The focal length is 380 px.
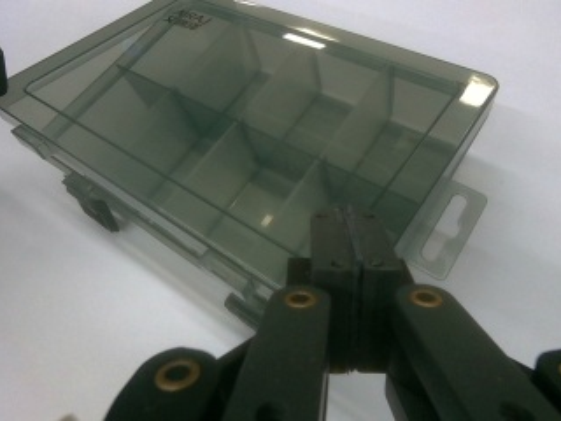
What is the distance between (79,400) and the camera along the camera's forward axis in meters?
0.18

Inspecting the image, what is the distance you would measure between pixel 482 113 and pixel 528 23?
0.12 meters

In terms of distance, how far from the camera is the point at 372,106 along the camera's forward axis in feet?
0.61

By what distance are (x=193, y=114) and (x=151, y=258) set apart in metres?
0.09

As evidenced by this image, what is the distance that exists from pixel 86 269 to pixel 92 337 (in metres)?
0.04

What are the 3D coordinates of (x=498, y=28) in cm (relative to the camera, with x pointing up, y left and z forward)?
(11.7, -14.0, 23.4)

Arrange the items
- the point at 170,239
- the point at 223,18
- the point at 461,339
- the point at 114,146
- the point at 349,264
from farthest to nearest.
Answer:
the point at 223,18 → the point at 114,146 → the point at 170,239 → the point at 349,264 → the point at 461,339

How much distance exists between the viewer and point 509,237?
0.571ft

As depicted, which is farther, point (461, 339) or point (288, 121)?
point (288, 121)

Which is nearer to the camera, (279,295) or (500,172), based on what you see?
(279,295)

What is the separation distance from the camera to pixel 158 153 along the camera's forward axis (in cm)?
21.9

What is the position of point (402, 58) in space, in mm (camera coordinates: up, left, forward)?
(76, -61, 185)

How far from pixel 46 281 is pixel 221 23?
0.589ft

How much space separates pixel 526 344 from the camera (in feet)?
0.50

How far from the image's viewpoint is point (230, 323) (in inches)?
7.31

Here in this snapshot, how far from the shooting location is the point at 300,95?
0.22 m

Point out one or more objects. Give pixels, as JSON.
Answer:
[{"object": "box", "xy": [244, 113]}]

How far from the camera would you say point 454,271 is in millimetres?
173
